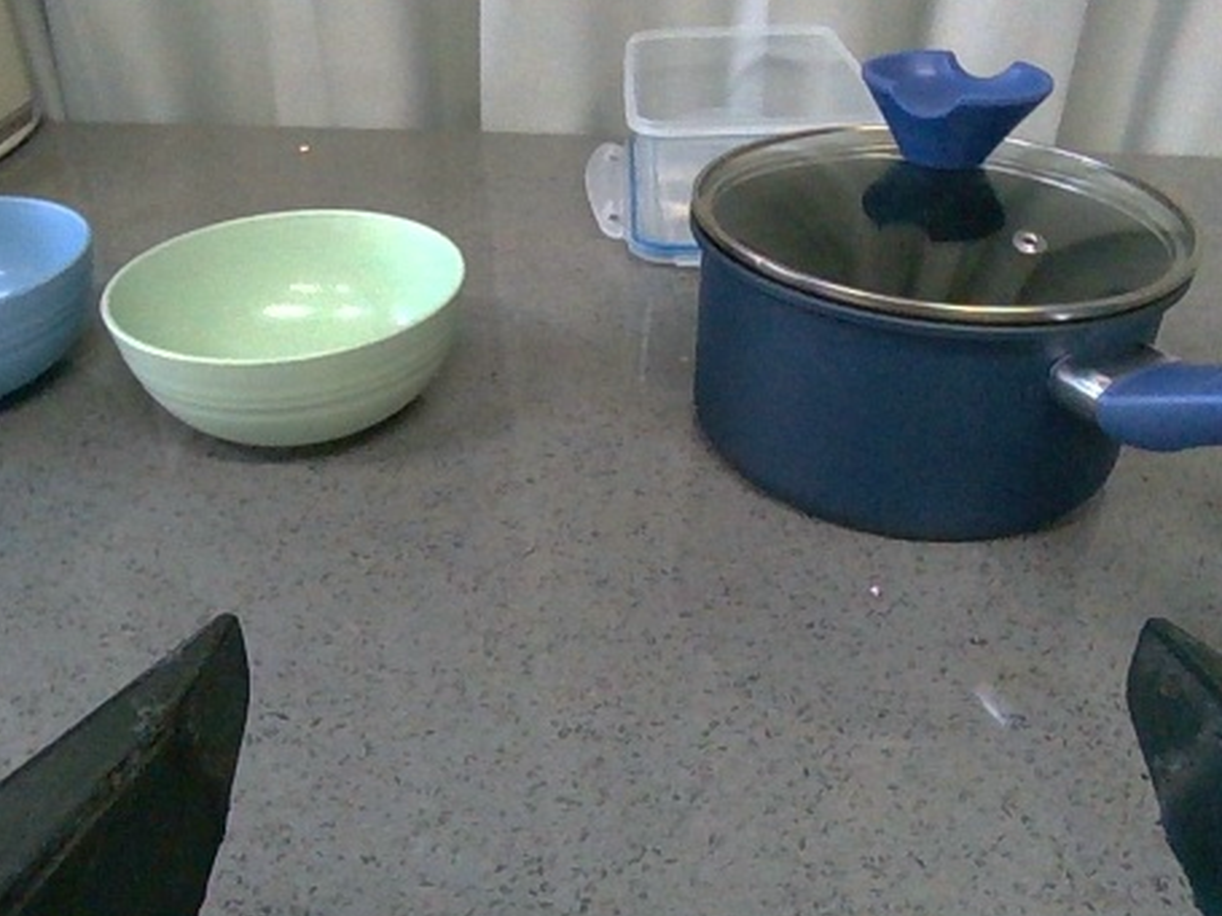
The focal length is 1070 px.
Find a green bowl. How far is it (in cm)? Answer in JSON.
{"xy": [277, 326], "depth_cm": 47.0}
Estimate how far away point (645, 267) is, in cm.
55.5
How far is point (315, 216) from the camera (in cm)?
46.6
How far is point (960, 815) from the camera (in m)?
0.268
